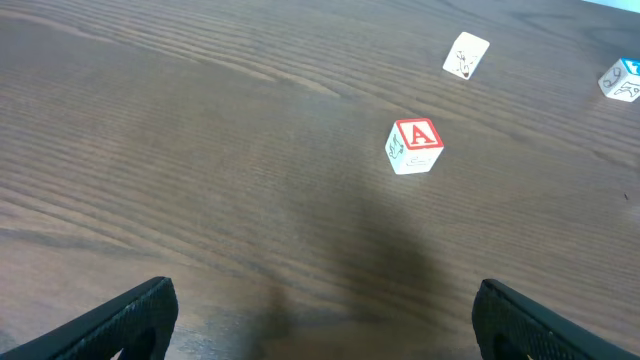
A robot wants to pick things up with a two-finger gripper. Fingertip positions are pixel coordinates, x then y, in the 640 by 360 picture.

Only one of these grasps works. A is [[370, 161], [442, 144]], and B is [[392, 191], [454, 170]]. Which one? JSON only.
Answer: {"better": "A", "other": "slips"}

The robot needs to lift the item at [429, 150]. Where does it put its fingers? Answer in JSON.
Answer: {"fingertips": [[380, 181], [448, 151]]}

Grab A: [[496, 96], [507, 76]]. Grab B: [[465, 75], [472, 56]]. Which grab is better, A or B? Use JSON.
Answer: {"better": "B", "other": "misses"}

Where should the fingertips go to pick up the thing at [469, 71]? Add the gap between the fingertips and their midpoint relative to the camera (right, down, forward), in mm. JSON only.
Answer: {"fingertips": [[433, 58], [487, 66]], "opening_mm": 59, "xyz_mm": [144, -123, 336]}

